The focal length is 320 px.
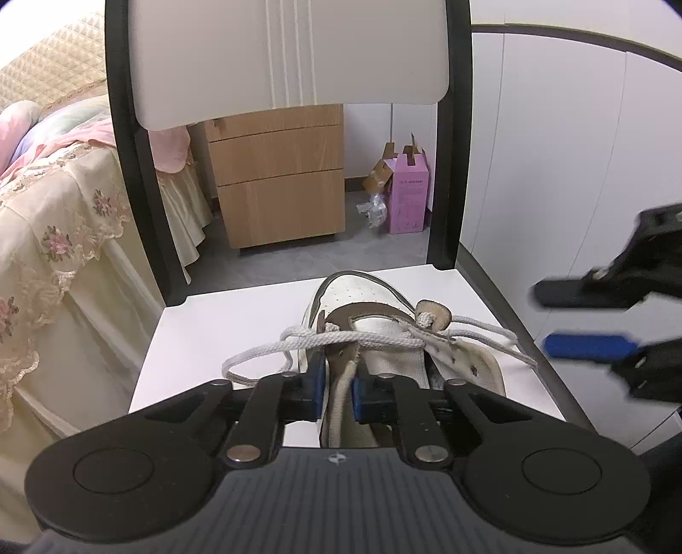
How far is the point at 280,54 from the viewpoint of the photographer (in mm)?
217

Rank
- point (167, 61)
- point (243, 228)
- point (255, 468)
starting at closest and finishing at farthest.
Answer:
point (255, 468)
point (167, 61)
point (243, 228)

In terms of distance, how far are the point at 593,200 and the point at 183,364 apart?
0.66 meters

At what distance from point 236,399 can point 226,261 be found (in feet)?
3.45

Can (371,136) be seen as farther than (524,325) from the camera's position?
Yes

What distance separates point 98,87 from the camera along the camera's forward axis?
757 millimetres

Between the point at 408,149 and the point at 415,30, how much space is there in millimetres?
929

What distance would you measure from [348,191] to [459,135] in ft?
3.92

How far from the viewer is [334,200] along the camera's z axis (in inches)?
40.14

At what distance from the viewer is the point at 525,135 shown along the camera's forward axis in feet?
1.84

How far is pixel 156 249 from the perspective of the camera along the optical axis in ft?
0.94

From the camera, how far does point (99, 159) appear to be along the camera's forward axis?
43.3 cm

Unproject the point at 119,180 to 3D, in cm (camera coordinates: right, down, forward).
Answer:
(-43.2, -20.7, 50.1)

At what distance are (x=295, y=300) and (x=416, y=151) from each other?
965 mm

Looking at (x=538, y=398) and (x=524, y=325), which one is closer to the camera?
(x=538, y=398)

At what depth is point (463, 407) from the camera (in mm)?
76

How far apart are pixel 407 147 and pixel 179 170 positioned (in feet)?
2.59

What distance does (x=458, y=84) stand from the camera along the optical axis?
244mm

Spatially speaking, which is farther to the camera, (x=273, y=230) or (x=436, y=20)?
(x=273, y=230)

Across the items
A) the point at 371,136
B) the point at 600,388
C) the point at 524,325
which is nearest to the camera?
the point at 600,388

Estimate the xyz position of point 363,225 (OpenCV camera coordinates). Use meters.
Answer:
(0.102, -0.233, 1.222)

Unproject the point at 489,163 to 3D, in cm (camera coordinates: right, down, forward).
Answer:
(39.8, -32.0, 72.3)

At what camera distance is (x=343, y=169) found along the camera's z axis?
0.96 m
